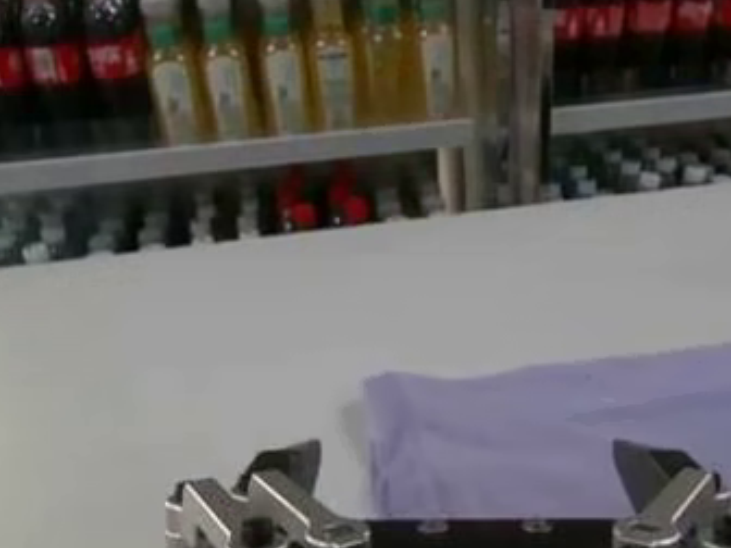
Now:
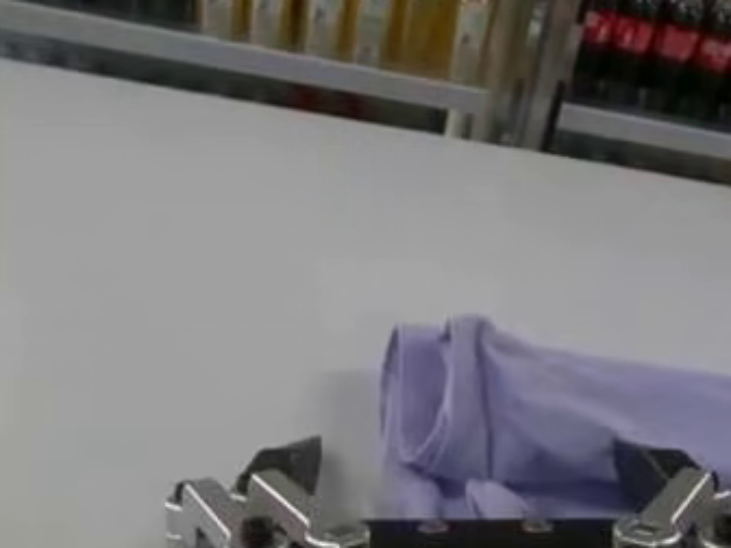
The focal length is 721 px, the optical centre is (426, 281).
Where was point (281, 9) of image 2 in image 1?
[243, 99]
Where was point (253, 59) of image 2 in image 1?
[229, 155]
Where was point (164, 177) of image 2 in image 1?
[160, 378]
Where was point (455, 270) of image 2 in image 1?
[502, 405]
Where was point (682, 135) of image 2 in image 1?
[681, 107]
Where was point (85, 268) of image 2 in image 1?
out of view
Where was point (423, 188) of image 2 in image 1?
[439, 295]
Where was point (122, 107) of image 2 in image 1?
[101, 294]
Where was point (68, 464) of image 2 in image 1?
out of view
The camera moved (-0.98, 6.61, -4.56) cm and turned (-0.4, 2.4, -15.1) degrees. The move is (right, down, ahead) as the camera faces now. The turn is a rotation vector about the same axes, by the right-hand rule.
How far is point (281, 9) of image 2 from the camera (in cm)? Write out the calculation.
Match in image 1: (243, 99)
Lens distortion: small
Without the rotation = (243, 99) rotated by (0.4, -2.4, 15.1) degrees = (266, 46)
Disparity in y = 46 - 9 = 37 px
Pixels from centre = 46 - 281 = -235 px
Depth = (focal length * move down - pixels from centre * move ahead) / disparity = (721 * 6.61 - (-235) * (-4.56)) / 37 = (4765.81 - 1071.6) / 37 = 3694.21 / 37 = 99.8 cm
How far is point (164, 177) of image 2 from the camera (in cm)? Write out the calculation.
Match in image 1: (160, 378)
Lens distortion: small
Without the rotation = (160, 378) rotated by (0.4, -2.4, 15.1) degrees = (110, 297)
Disparity in y = 297 - 177 = 120 px
Pixels from centre = 297 - 281 = 16 px
Depth = (focal length * move down - pixels from centre * move ahead) / disparity = (721 * 6.61 - 16 * (-4.56)) / 120 = (4765.81 - (-72.96)) / 120 = 4838.77 / 120 = 40.3 cm
